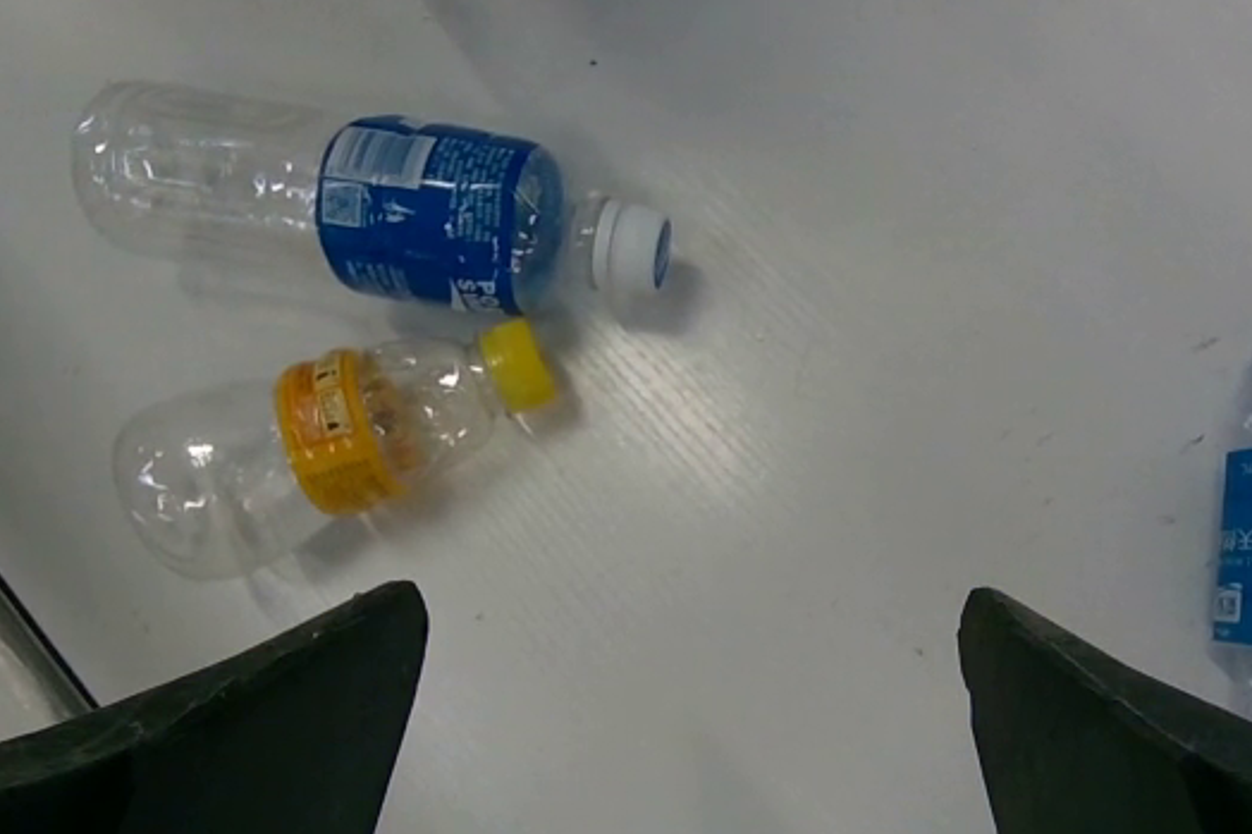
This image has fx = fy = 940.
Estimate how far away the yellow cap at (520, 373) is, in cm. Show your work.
True size ≈ 3.1 cm
Opposite edges: (498, 326), (537, 407)
Apparent size = √((537 - 498)² + (407 - 326)²) = 90 px
Depth = focal length · true size / apparent size = 940 · 3.1 / 90 = 32.4 cm
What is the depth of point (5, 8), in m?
0.405
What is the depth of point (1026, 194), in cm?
34.9
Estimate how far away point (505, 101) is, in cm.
37.5
